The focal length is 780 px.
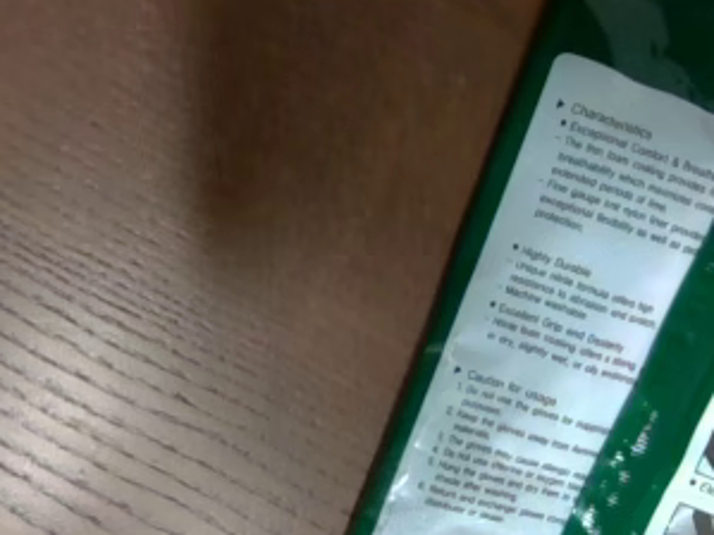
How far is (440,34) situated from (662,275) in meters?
0.08

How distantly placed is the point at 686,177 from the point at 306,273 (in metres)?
0.10

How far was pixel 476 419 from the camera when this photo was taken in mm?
199

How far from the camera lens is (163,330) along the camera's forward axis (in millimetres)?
195

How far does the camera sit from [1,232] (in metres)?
0.19

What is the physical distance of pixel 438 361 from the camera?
197 millimetres

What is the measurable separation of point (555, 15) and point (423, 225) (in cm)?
5.8

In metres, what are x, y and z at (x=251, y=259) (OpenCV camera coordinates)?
(-0.027, -0.002, 0.195)

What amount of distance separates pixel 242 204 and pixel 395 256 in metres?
0.04

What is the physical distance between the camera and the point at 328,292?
19.9cm

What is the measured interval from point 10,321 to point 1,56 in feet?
0.21

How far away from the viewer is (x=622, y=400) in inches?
7.94

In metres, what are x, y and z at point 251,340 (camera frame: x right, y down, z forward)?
(-0.027, 0.019, 0.199)

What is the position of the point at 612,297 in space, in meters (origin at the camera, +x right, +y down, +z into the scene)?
(0.062, 0.008, 0.197)

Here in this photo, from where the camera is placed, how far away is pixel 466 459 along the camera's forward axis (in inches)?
7.91

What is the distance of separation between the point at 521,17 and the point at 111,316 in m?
0.13

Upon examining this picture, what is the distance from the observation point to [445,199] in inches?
7.86

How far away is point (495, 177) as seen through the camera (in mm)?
192
